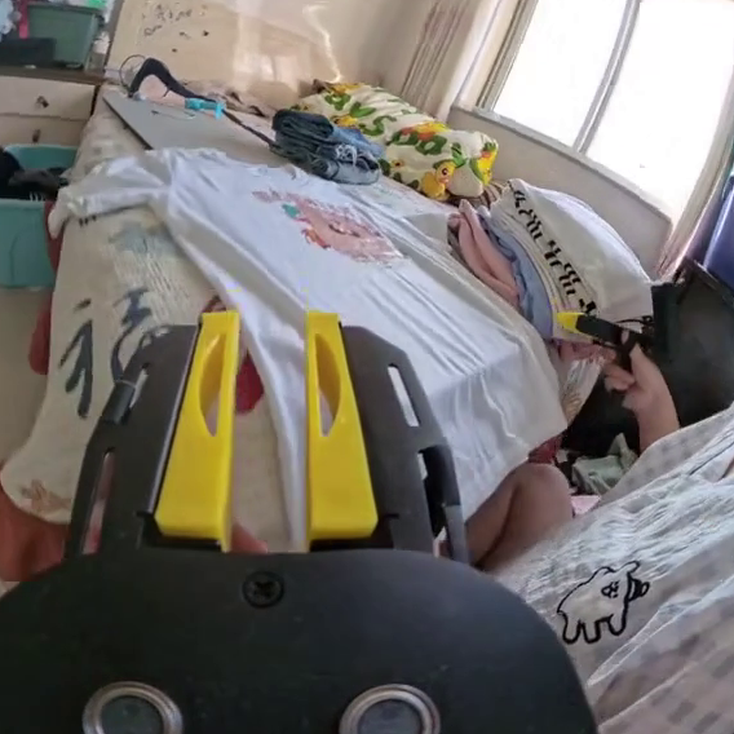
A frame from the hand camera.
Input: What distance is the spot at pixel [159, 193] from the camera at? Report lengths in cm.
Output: 35.1 centimetres
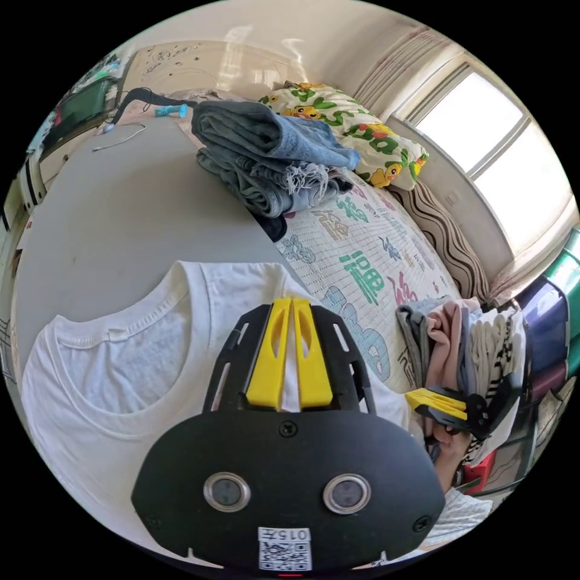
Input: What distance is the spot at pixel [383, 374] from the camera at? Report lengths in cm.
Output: 22.1 centimetres
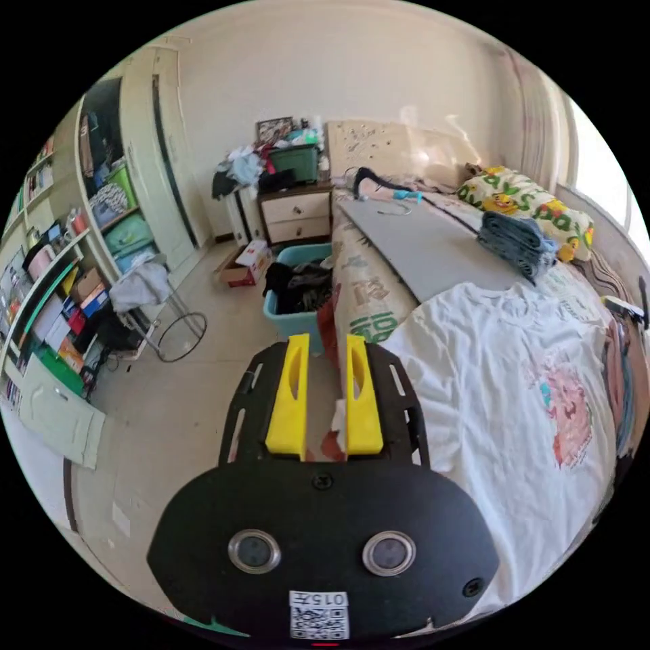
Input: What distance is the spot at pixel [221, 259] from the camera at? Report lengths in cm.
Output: 158.8 centimetres
